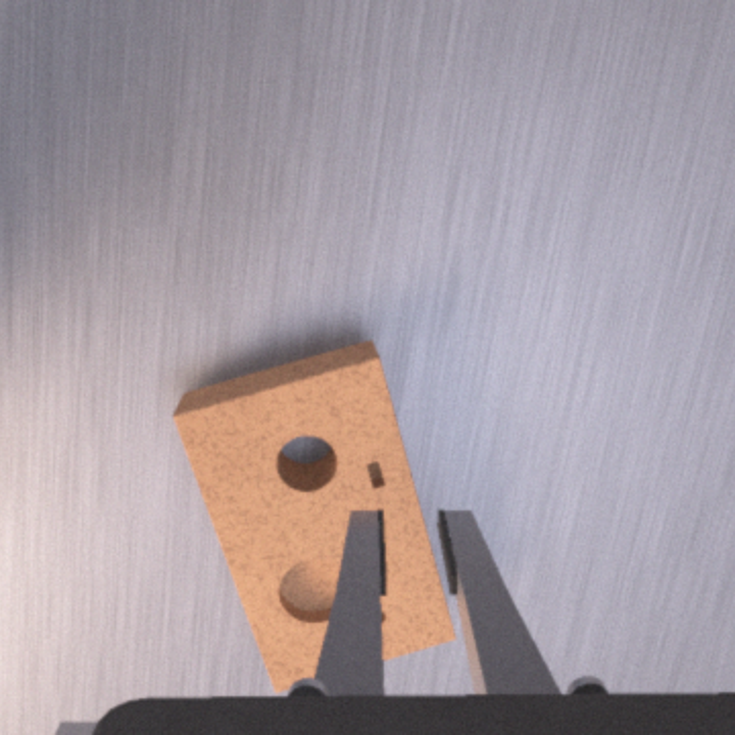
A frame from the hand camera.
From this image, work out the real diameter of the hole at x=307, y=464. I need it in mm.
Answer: 21
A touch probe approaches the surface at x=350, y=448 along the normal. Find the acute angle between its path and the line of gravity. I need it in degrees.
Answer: 0
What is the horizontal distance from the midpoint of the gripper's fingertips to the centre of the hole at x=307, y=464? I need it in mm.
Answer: 32
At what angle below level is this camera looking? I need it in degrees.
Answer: 73
